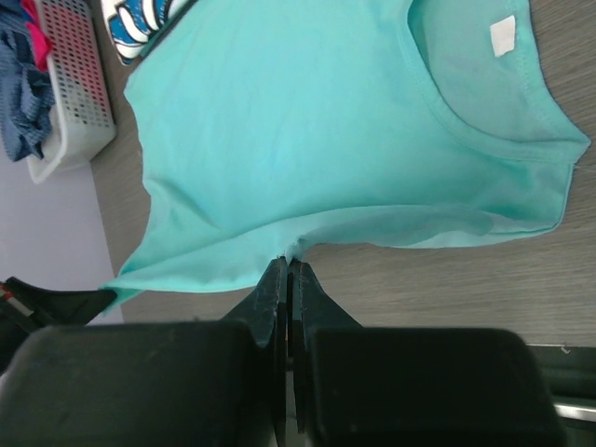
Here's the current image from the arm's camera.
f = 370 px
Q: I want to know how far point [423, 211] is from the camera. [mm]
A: 267
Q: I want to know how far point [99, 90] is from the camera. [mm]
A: 673
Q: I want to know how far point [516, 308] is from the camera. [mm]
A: 276
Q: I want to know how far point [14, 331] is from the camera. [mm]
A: 399
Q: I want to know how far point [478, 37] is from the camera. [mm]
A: 265
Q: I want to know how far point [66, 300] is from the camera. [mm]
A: 446
